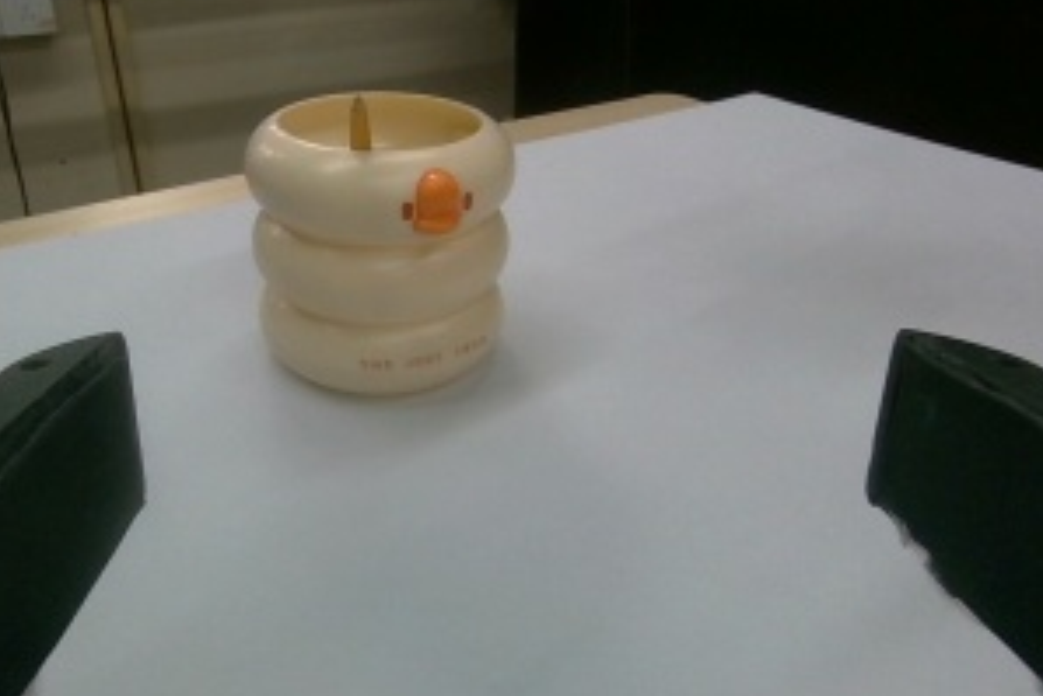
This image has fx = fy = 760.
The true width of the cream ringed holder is 96 mm.
